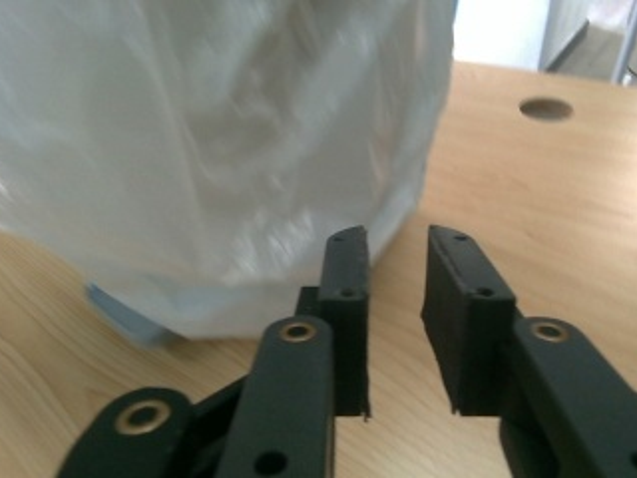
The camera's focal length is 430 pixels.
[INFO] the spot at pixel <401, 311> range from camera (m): 0.250
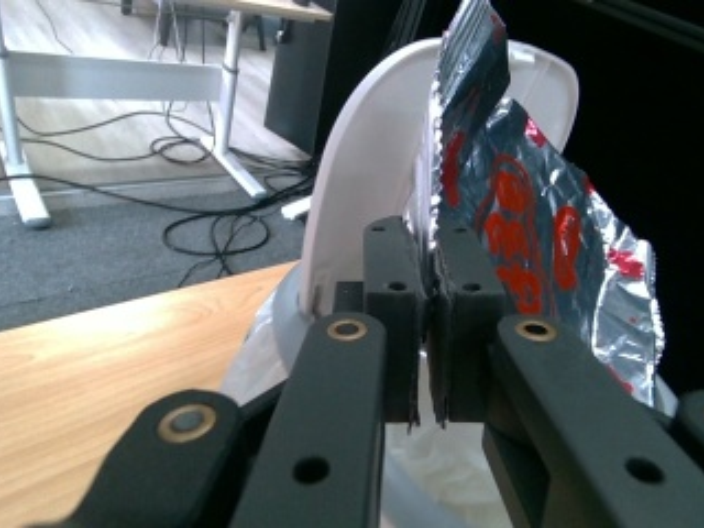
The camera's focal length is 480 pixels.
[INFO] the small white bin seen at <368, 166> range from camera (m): 0.174
